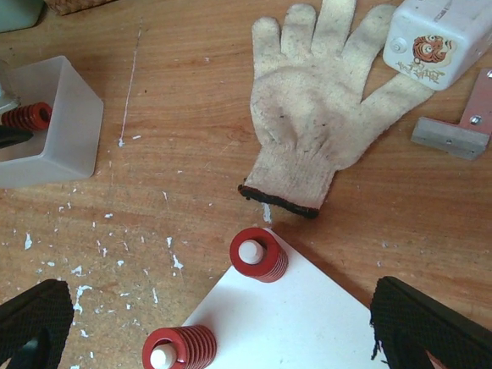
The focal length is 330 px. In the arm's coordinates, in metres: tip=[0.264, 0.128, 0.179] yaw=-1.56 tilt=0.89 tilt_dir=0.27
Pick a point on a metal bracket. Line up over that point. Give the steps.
Metal bracket: at (464, 140)
Spot straight below the gripper: (290, 304)
Gap right in the image ~ 0.128 m
Gap up in the image ~ 0.105 m
Image right, in the arm's axes = (cos(yaw), sin(yaw)) = (cos(-1.56), sin(-1.56)) = (0.011, -1.000)
Image up, in the arm's axes = (-sin(yaw), cos(yaw)) = (1.000, 0.011)
Move = gap right * image right + gap up * image up = 0.128 * (0.011, -1.000) + 0.105 * (1.000, 0.011) = (0.106, -0.127) m
Goal = tip + move = (0.264, 0.128) + (0.106, -0.127) = (0.370, 0.001) m
Length of the move = sqrt(0.106**2 + (-0.127)**2) = 0.165 m
Lined up before moving (within 0.02 m)? 0.165 >= 0.02, so no
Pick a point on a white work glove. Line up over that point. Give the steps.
White work glove: at (314, 123)
Spot straight below the gripper: (290, 304)
Gap right in the image ~ 0.031 m
Gap up in the image ~ 0.141 m
Image right, in the arm's axes = (cos(yaw), sin(yaw)) = (cos(-1.56), sin(-1.56)) = (0.011, -1.000)
Image up, in the arm's axes = (-sin(yaw), cos(yaw)) = (1.000, 0.011)
Move = gap right * image right + gap up * image up = 0.031 * (0.011, -1.000) + 0.141 * (1.000, 0.011) = (0.141, -0.029) m
Goal = tip + move = (0.264, 0.128) + (0.141, -0.029) = (0.405, 0.099) m
Length of the move = sqrt(0.141**2 + (-0.029)**2) = 0.144 m
Lined up before moving (within 0.02 m)? 0.144 >= 0.02, so no
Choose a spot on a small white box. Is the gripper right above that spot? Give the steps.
Small white box: at (60, 152)
Spot straight below the gripper: (290, 304)
Gap right in the image ~ -0.188 m
Gap up in the image ~ 0.128 m
Image right, in the arm's axes = (cos(yaw), sin(yaw)) = (cos(-1.56), sin(-1.56)) = (0.011, -1.000)
Image up, in the arm's axes = (-sin(yaw), cos(yaw)) = (1.000, 0.011)
Move = gap right * image right + gap up * image up = -0.188 * (0.011, -1.000) + 0.128 * (1.000, 0.011) = (0.126, 0.189) m
Goal = tip + move = (0.264, 0.128) + (0.126, 0.189) = (0.390, 0.317) m
Length of the move = sqrt(0.126**2 + 0.189**2) = 0.227 m
Lined up (within 0.02 m)? 0.227 >= 0.02, so no
